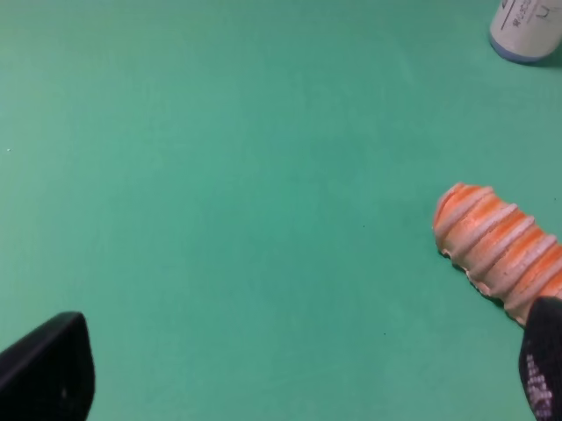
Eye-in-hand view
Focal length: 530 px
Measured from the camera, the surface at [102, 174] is 0.416 meters away.
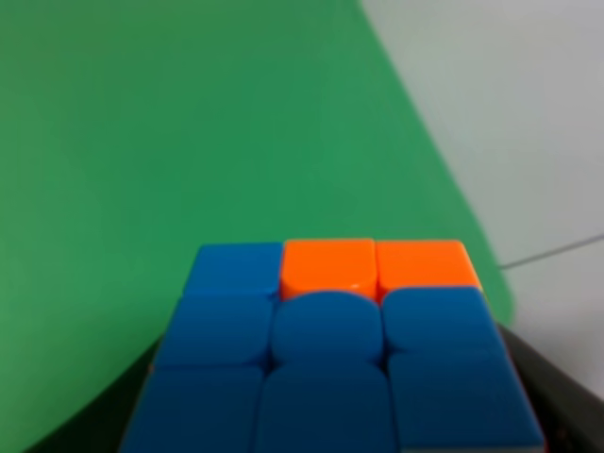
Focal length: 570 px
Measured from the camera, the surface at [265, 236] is 0.384 meters away.
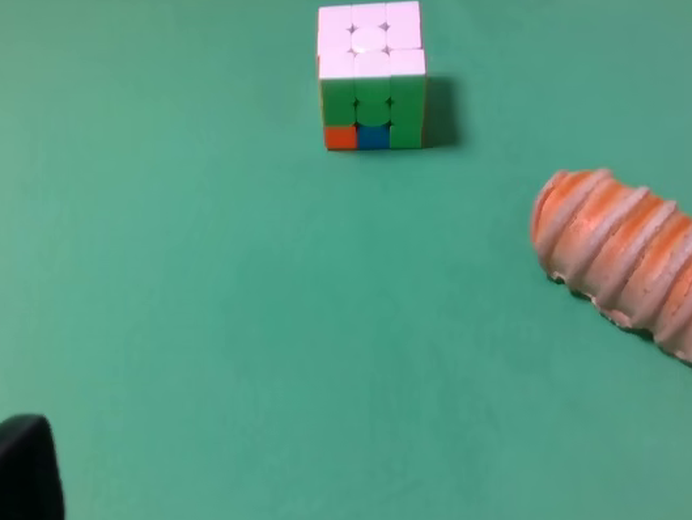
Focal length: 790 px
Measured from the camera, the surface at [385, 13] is 0.429 meters away.
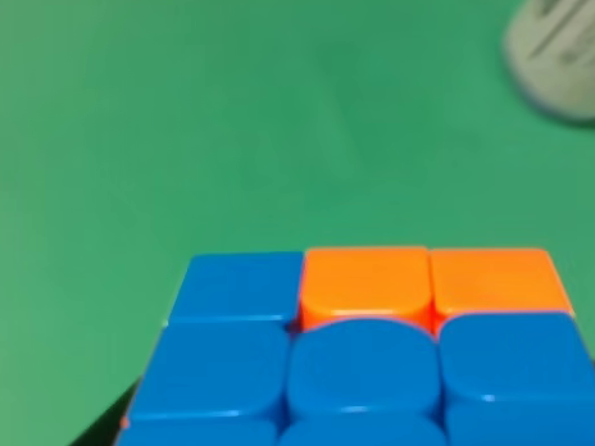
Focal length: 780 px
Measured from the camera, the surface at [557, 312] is 0.093 meters away.
